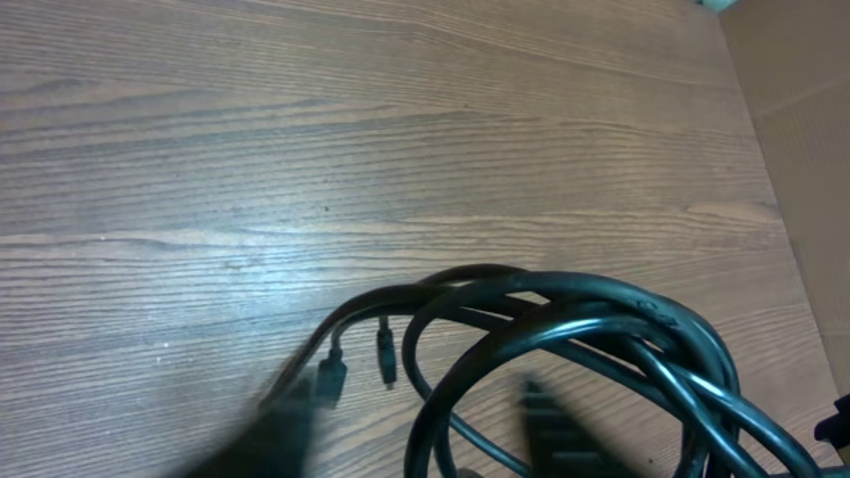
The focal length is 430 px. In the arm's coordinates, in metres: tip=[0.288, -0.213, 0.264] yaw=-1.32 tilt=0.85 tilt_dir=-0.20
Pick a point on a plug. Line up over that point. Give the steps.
Plug: at (388, 364)
Where the gripper would land: (265, 371)
Error right in the image ≈ 0.100 m
Error up in the image ≈ 0.007 m
Image right, in the arm's axes = (cos(yaw), sin(yaw)) = (cos(-1.32), sin(-1.32)) = (0.248, -0.969)
Image up, in the arm's axes = (-sin(yaw), cos(yaw)) = (0.969, 0.248)
Move = error right × image right + error up × image up = 0.100 × (0.248, -0.969) + 0.007 × (0.969, 0.248) = (0.032, -0.095) m
Goal = tip + move = (0.288, -0.213) + (0.032, -0.095) = (0.320, -0.308) m
Length of the move = √(0.032² + (-0.095)²) = 0.100 m
Lined up before the move (within 0.02 m)? 0.100 ≥ 0.02, so no
